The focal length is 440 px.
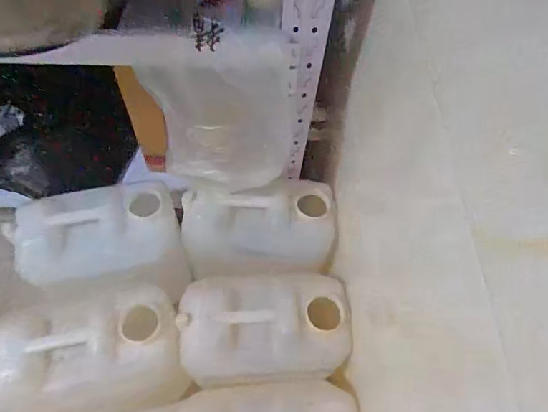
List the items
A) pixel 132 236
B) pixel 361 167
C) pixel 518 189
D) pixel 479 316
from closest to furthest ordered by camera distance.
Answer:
pixel 518 189 → pixel 479 316 → pixel 361 167 → pixel 132 236

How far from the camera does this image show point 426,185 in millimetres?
857

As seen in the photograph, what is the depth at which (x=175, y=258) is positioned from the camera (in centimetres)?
114.0

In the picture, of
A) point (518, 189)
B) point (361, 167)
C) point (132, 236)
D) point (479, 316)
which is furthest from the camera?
point (132, 236)

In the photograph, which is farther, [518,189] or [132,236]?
[132,236]

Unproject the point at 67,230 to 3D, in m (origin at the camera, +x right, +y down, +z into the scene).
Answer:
(-0.467, 0.054, 0.999)

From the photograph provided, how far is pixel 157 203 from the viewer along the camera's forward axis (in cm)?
98.1

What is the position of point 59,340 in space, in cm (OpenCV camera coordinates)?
(-42.6, 26.6, 87.6)

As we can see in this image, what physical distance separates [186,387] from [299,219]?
43.5 centimetres

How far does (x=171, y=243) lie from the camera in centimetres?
112.6

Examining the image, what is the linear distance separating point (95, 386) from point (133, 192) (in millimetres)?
426

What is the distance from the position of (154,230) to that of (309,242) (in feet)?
1.259

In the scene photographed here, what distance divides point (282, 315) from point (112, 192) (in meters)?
0.481

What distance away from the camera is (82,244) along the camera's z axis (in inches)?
39.78

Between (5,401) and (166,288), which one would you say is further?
(166,288)

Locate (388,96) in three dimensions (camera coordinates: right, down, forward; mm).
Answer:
(221, -211, 852)

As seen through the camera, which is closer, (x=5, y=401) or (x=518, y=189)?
(x=518, y=189)

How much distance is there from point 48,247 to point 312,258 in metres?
0.600

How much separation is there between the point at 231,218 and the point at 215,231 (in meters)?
0.048

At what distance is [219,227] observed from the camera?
40.61 inches

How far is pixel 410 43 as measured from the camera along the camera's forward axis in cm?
78.5

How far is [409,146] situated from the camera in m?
0.861

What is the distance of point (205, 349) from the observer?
89.9 cm
